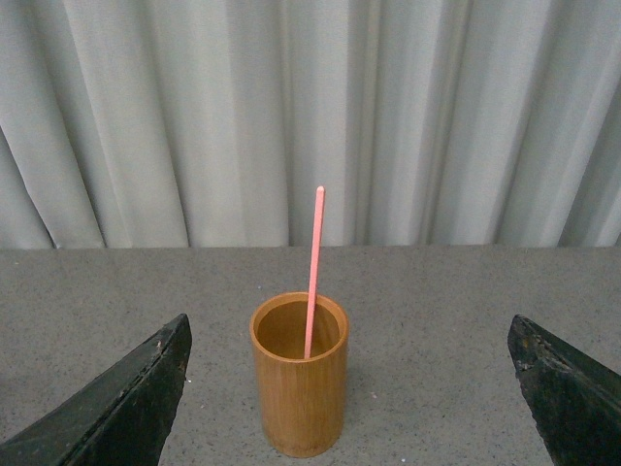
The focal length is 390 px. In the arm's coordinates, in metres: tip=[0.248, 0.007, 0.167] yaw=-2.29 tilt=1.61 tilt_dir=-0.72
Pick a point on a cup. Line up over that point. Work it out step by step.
Cup: pixel (301, 390)
Where the gripper would land: below the picture
Gap right in the picture ≈ -0.020 m
Gap up in the picture ≈ 0.131 m
Picture right, in the arm's axes = (cos(yaw), sin(yaw)) = (cos(-2.29), sin(-2.29)) = (-0.659, -0.752)
Picture up, in the arm's axes = (-sin(yaw), cos(yaw)) = (0.752, -0.659)
Move = gap right × picture right + gap up × picture up = -0.020 × (-0.659, -0.752) + 0.131 × (0.752, -0.659) = (0.112, -0.071) m
New position = tip + move = (0.248, 0.007) + (0.112, -0.071) = (0.360, -0.064) m
Distance to move = √(0.112² + (-0.071)²) = 0.133 m
Lined up before moving (within 0.02 m)? 0.133 ≥ 0.02, so no
